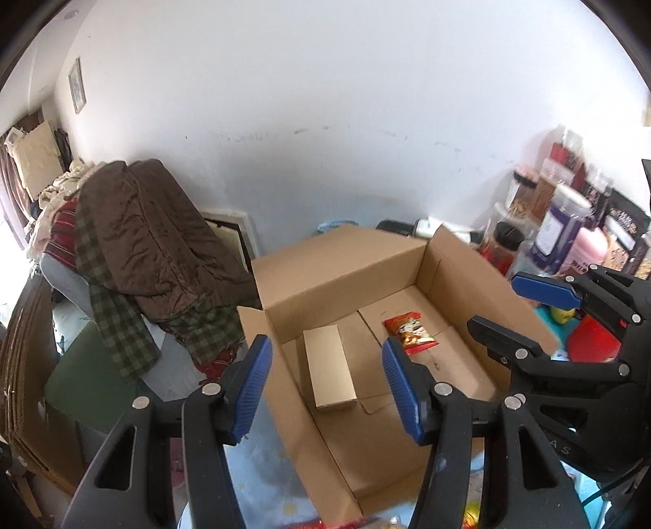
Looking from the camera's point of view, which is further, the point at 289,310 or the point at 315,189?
the point at 315,189

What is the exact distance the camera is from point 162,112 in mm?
583

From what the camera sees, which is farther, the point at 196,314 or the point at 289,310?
the point at 196,314

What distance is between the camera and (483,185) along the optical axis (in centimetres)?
40.0

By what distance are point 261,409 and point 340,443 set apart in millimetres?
101

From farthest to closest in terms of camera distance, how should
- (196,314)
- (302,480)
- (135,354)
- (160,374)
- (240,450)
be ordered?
(196,314)
(160,374)
(135,354)
(240,450)
(302,480)

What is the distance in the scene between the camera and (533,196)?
305mm

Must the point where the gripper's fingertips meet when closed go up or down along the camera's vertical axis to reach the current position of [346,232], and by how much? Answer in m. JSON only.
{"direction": "up", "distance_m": 0.117}

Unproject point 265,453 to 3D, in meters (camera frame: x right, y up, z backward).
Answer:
(-0.066, -0.198, -0.221)

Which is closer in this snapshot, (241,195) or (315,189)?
(315,189)

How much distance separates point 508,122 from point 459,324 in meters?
0.371

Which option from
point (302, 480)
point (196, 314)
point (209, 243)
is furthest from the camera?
point (209, 243)

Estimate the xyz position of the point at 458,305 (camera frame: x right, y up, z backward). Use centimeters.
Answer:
(17.9, -4.1, -29.9)

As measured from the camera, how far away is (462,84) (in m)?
0.289

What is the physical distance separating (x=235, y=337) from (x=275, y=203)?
15.75 inches

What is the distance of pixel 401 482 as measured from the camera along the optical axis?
7.17 inches

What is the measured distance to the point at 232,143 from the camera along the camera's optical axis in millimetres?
591

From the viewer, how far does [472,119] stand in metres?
0.326

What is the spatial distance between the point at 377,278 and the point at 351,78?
15.19 inches

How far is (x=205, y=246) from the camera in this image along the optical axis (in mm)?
699

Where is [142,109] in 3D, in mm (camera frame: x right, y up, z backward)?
(-697, 634, -597)

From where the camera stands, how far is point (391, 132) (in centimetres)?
42.0

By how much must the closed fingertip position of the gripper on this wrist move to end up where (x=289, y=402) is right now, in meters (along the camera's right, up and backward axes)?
(-0.029, -0.071, -0.056)

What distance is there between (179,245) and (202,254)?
3.56 inches

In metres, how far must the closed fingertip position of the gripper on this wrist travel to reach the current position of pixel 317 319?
0.194

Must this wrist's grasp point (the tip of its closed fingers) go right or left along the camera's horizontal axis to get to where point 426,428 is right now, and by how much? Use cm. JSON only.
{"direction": "right", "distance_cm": 3.1}

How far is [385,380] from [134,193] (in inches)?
26.78
